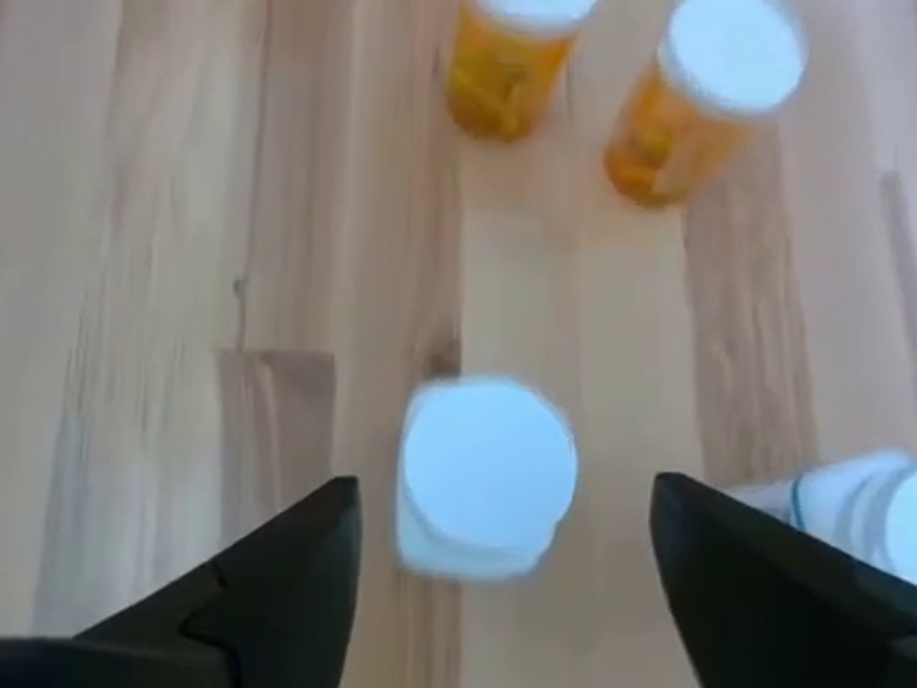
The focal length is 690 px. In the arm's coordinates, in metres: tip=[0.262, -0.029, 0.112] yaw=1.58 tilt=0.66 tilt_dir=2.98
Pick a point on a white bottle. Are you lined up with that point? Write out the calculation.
White bottle: at (486, 447)
Where the gripper would land, going straight down: (467, 530)
Gap right in the image ≈ 0.004 m
Gap up in the image ≈ 0.018 m
Image right, in the arm's axes = (cos(yaw), sin(yaw)) = (cos(1.58), sin(1.58)) = (-0.009, 1.000)
Image up, in the arm's axes = (-sin(yaw), cos(yaw)) = (-1.000, -0.009)
Move = gap right × image right + gap up × image up = 0.004 × (-0.009, 1.000) + 0.018 × (-1.000, -0.009) = (-0.018, 0.004) m
Goal = tip + move = (0.262, -0.029) + (-0.018, 0.004) = (0.244, -0.025) m
Distance to move = √((-0.018)² + 0.004²) = 0.018 m
Lined up (within 0.02 m)? 0.018 < 0.02, so yes
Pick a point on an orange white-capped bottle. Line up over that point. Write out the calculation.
Orange white-capped bottle: at (721, 77)
Where the gripper would land, going straight down: (467, 530)
Gap right in the image ≈ 0.082 m
Gap up in the image ≈ 0.137 m
Image right, in the arm's axes = (cos(yaw), sin(yaw)) = (cos(1.58), sin(1.58)) = (-0.009, 1.000)
Image up, in the arm's axes = (-sin(yaw), cos(yaw)) = (-1.000, -0.009)
Move = gap right × image right + gap up × image up = 0.082 × (-0.009, 1.000) + 0.137 × (-1.000, -0.009) = (-0.138, 0.081) m
Goal = tip + move = (0.262, -0.029) + (-0.138, 0.081) = (0.124, 0.052) m
Distance to move = √((-0.138)² + 0.081²) = 0.160 m
Lined up before moving (within 0.02 m)? 0.160 ≥ 0.02, so no
